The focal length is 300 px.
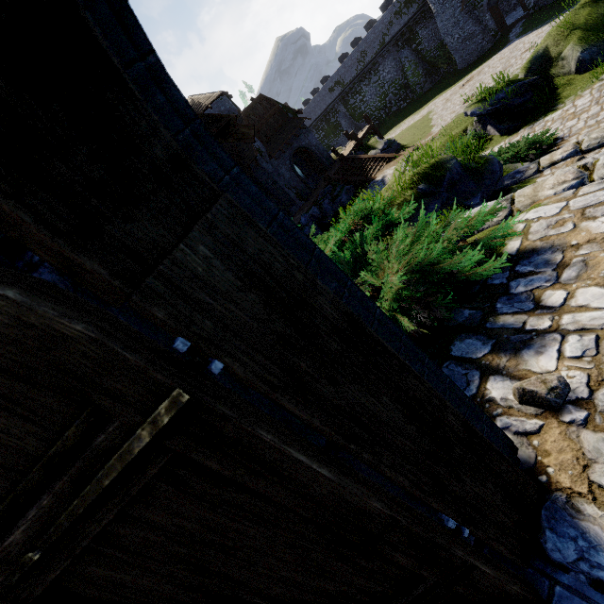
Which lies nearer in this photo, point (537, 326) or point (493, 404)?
point (493, 404)

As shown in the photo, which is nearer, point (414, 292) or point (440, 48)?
point (414, 292)

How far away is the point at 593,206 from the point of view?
2.67 meters

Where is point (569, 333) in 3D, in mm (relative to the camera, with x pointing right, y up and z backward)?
(1770, -209, -1998)

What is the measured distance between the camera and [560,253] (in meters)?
2.57

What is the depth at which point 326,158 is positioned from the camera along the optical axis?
1191 inches

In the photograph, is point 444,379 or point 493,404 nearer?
point 444,379

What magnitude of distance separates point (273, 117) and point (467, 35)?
78.4 ft

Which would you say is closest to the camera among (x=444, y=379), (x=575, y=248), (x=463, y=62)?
(x=444, y=379)

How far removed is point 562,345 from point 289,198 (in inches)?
1169

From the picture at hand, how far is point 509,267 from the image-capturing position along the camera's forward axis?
285 centimetres

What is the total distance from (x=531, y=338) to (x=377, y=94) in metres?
54.5

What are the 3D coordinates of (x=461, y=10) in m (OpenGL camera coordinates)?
(16.21, 29.68, -30.78)

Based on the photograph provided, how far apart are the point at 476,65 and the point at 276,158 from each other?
2430 centimetres

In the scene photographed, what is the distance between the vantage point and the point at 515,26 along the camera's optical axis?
30.1 metres

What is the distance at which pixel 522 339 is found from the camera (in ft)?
7.15

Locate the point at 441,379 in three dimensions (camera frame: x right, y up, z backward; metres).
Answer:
(0.65, -0.36, -1.41)

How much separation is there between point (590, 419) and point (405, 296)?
137 cm

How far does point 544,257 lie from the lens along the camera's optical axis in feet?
8.72

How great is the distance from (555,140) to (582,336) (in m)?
12.0

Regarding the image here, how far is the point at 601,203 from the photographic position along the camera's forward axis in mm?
2627

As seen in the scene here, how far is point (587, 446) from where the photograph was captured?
1.53 metres

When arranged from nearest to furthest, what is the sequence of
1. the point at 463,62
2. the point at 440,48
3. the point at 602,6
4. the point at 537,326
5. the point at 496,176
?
the point at 537,326 → the point at 496,176 → the point at 602,6 → the point at 463,62 → the point at 440,48
